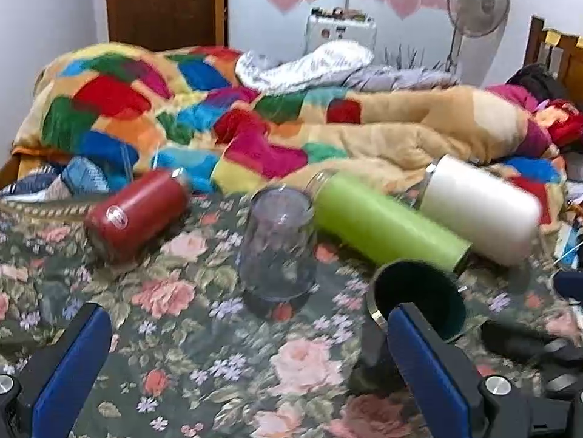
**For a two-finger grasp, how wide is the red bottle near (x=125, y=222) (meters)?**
The width across the red bottle near (x=125, y=222) works out to 0.057 meters.

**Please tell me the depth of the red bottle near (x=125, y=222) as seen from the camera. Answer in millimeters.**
The camera is separated from the red bottle near (x=125, y=222) by 337 millimeters.

